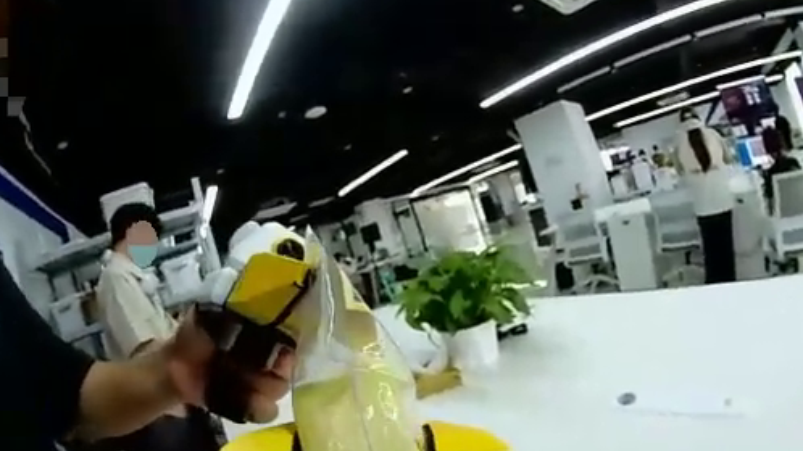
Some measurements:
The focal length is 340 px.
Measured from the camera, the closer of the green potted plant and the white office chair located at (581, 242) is the green potted plant.
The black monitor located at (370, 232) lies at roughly 5618 millimeters from the camera.
